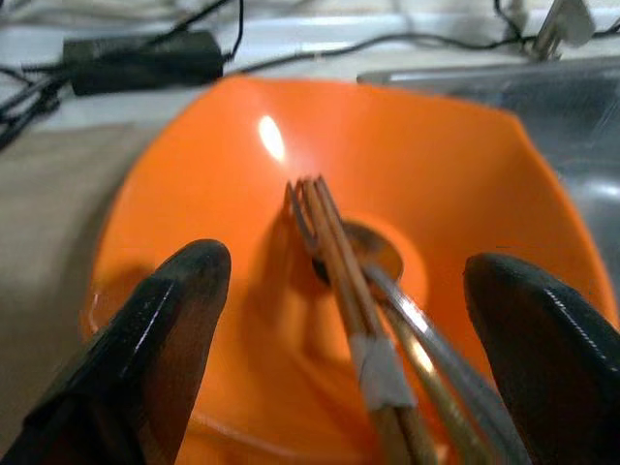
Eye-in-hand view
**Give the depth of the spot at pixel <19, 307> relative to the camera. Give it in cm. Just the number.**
18.7

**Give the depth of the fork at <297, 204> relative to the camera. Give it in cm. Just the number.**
20.9

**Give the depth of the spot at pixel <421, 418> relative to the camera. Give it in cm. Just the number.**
10.1

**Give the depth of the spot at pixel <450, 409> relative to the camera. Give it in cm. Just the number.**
10.9

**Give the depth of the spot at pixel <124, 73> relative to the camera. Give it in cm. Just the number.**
33.5

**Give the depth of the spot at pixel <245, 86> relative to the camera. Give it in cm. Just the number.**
20.8

